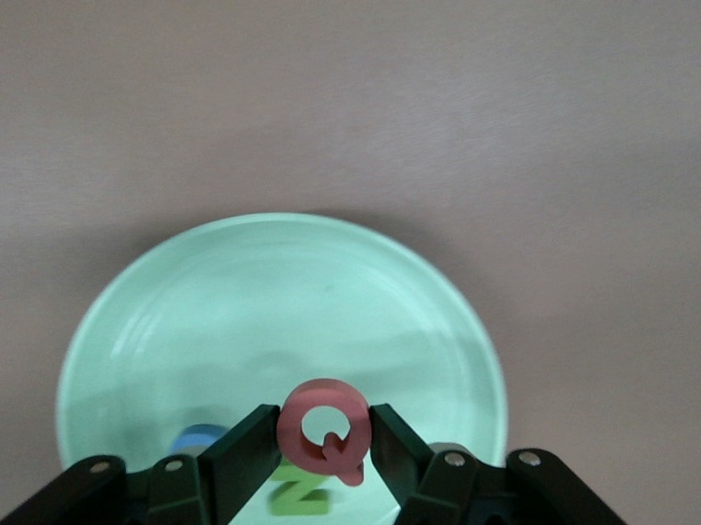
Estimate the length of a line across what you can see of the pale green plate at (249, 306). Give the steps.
Physical span ≈ 17.8 cm
Opposite edges: (72, 344), (487, 336)
Apparent span = √((487 - 72)² + (344 - 336)²) = 415 px
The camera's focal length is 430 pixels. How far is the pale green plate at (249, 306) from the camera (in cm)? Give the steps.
Distance = focal length · physical span / apparent span = 430 · 17.8 / 415 = 18.4 cm
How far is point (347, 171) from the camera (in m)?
0.20
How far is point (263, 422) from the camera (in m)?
0.14
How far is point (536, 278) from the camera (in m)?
0.20
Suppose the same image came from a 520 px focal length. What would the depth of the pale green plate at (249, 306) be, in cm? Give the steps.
Distance = focal length · physical span / apparent span = 520 · 17.8 / 415 = 22.3 cm
